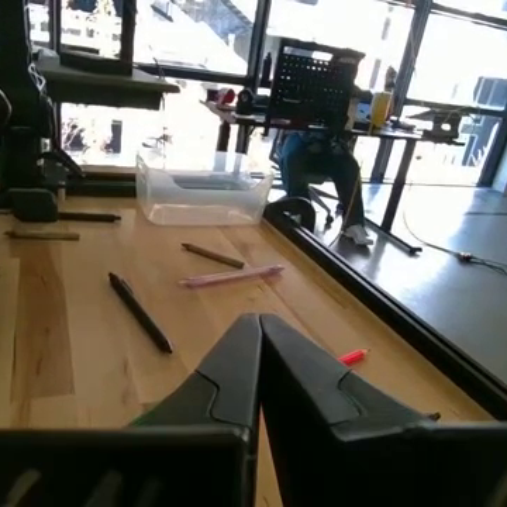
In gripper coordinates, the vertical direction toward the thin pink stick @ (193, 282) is down.
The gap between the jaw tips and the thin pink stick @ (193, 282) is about 40 cm.
